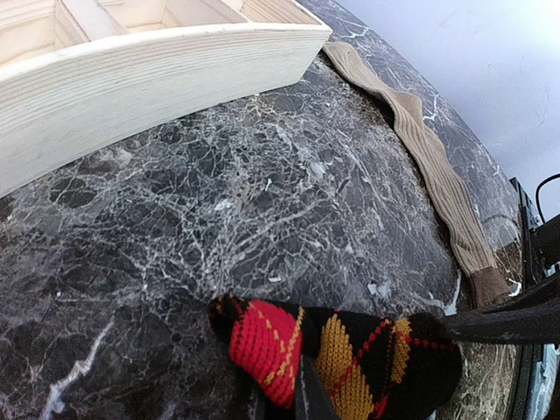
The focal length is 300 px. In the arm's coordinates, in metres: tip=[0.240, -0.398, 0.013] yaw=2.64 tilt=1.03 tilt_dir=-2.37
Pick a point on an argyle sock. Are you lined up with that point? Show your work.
Argyle sock: pixel (383, 367)
Spot straight below the gripper: (260, 370)
Gap right in the picture: about 0.032 m
Gap up in the picture: about -0.002 m
Picture right, in the arm's axes = (cos(yaw), sin(yaw)) = (cos(2.64), sin(2.64)) = (-0.877, 0.481)
Picture up, in the arm's axes = (-sin(yaw), cos(yaw)) = (-0.481, -0.877)
Move = gap right * picture right + gap up * picture up = 0.032 * (-0.877, 0.481) + (-0.002) * (-0.481, -0.877) = (-0.027, 0.017) m
New position = tip + move = (0.240, -0.398) + (-0.027, 0.017) = (0.213, -0.381) m
Distance to move = sqrt((-0.027)^2 + 0.017^2) = 0.032 m
Lined up (within 0.02 m)? 0.032 >= 0.02, so no
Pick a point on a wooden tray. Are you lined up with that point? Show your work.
Wooden tray: pixel (96, 72)
Spot straight below the gripper: (260, 370)
Gap right in the picture: about -0.082 m
Gap up in the picture: about 0.083 m
Picture right, in the arm's axes = (cos(yaw), sin(yaw)) = (cos(2.64), sin(2.64)) = (-0.877, 0.481)
Picture up, in the arm's axes = (-sin(yaw), cos(yaw)) = (-0.481, -0.877)
Move = gap right * picture right + gap up * picture up = -0.082 * (-0.877, 0.481) + 0.083 * (-0.481, -0.877) = (0.032, -0.112) m
New position = tip + move = (0.240, -0.398) + (0.032, -0.112) = (0.272, -0.510) m
Distance to move = sqrt(0.032^2 + (-0.112)^2) = 0.116 m
Lined up (within 0.02 m)? 0.116 >= 0.02, so no
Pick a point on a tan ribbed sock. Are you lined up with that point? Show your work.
Tan ribbed sock: pixel (448, 192)
Spot straight below the gripper: (260, 370)
Gap right in the picture: about 0.186 m
Gap up in the picture: about 0.139 m
Picture right, in the arm's axes = (cos(yaw), sin(yaw)) = (cos(2.64), sin(2.64)) = (-0.877, 0.481)
Picture up, in the arm's axes = (-sin(yaw), cos(yaw)) = (-0.481, -0.877)
Move = gap right * picture right + gap up * picture up = 0.186 * (-0.877, 0.481) + 0.139 * (-0.481, -0.877) = (-0.230, -0.032) m
New position = tip + move = (0.240, -0.398) + (-0.230, -0.032) = (0.010, -0.430) m
Distance to move = sqrt((-0.230)^2 + (-0.032)^2) = 0.232 m
Lined up (within 0.02 m)? 0.232 >= 0.02, so no
